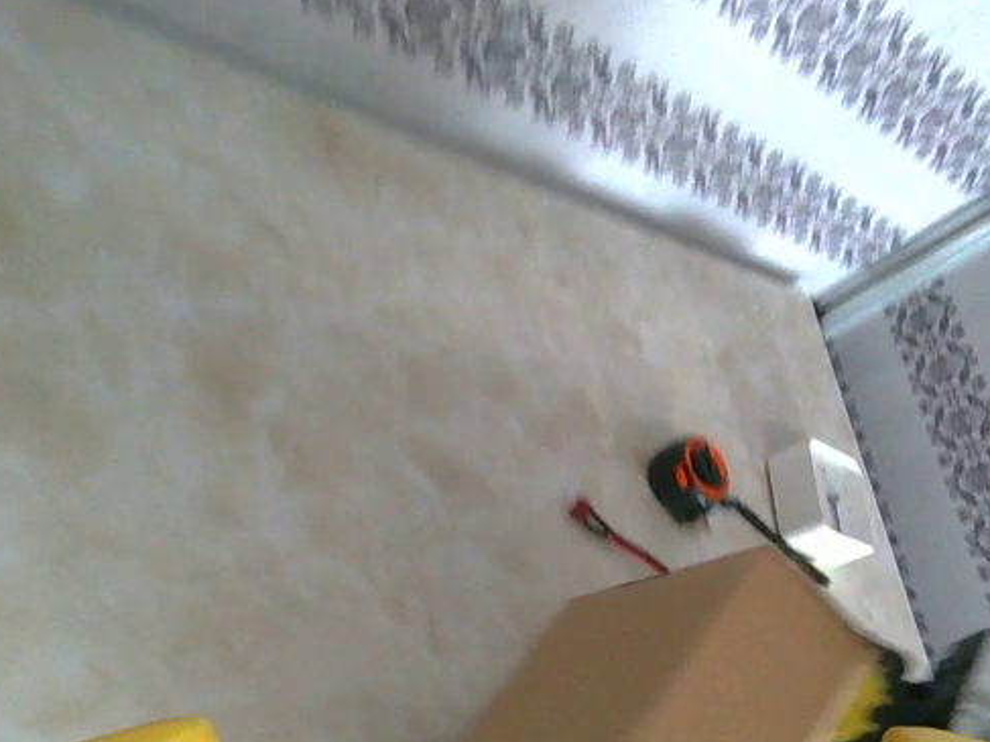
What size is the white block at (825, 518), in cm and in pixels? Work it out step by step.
True span ≈ 10.7 cm
Edges: (808, 440), (836, 565)
Apparent span = √((836 − 808)² + (565 − 440)²) = 128 px
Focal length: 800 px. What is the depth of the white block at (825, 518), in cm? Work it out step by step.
Depth = focal length × true span ÷ apparent span = 800 × 10.7 ÷ 128 = 66.9 cm
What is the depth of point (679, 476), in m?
0.548
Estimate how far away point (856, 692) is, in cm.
26.5
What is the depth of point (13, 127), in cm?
37.7
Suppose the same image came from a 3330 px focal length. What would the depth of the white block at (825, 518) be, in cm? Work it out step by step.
Depth = focal length × true span ÷ apparent span = 3330 × 10.7 ÷ 128 = 278.4 cm
